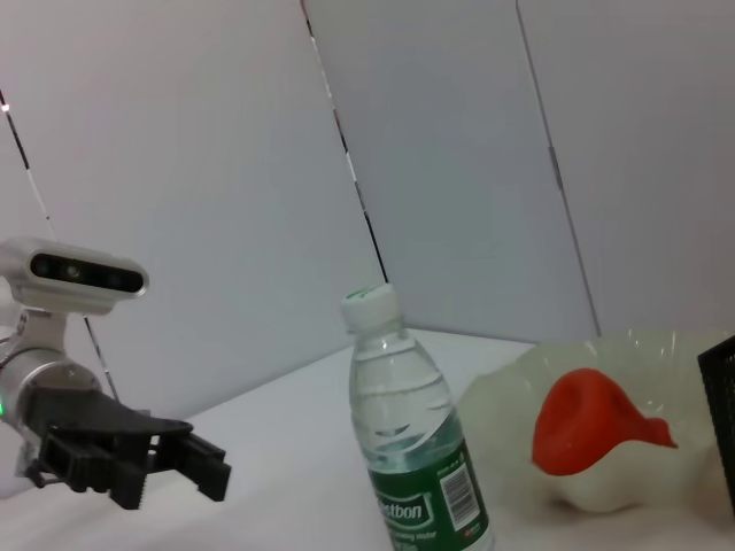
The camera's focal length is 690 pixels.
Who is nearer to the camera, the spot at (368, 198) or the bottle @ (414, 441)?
The bottle @ (414, 441).
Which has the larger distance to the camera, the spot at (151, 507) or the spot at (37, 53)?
The spot at (37, 53).
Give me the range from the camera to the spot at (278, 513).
56.1 cm.
